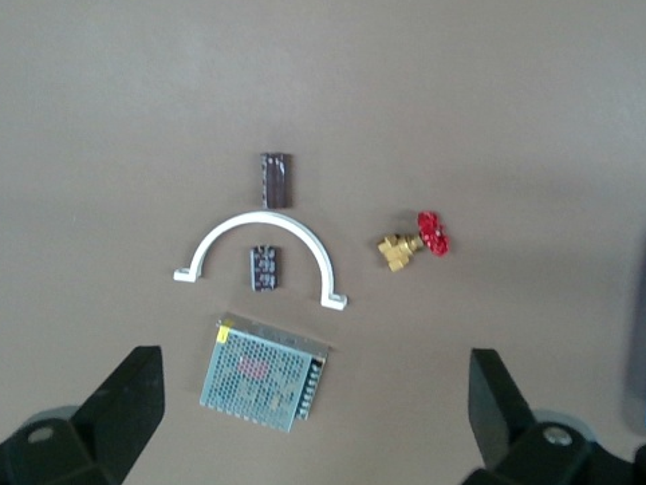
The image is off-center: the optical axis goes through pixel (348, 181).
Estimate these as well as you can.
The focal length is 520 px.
how far is the meshed power supply from the camera along each axis (x right, y down, z forward)? give three numbers in cm.
(-9.4, 21.3, 58.6)

